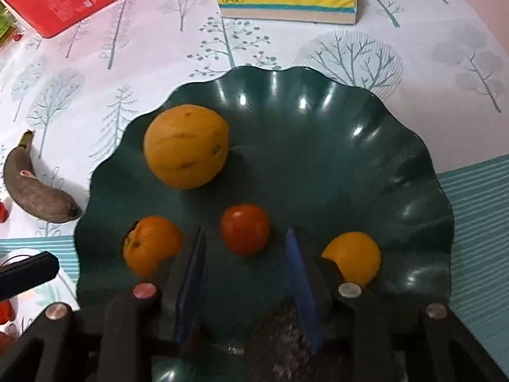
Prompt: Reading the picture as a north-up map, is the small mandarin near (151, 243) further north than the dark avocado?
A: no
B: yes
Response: B

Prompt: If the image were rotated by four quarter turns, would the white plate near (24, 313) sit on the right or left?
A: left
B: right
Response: A

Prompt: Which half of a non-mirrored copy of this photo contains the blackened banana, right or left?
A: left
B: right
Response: A

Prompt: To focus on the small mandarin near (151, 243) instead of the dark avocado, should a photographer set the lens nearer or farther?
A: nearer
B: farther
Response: B

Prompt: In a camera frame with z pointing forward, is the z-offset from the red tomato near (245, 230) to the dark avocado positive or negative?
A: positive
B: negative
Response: B

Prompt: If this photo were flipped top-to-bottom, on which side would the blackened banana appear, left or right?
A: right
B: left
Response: B

